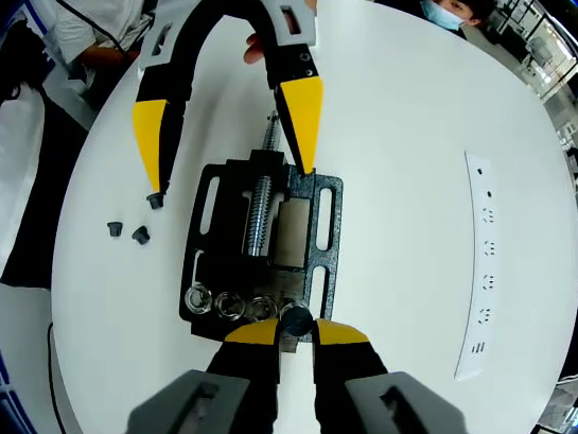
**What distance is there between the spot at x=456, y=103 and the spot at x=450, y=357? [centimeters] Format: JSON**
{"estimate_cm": 35.9}

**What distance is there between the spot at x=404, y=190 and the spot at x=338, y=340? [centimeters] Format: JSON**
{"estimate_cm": 18.1}

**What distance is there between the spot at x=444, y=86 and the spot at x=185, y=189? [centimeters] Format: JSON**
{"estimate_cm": 40.8}

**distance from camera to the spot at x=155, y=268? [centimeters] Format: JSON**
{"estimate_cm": 19.2}

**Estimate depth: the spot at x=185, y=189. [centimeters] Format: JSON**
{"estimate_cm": 21.1}

